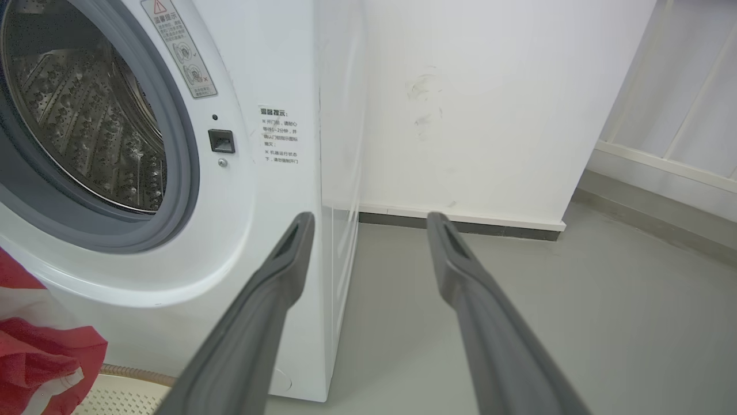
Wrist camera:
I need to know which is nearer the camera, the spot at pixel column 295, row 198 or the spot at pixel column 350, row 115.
The spot at pixel column 295, row 198
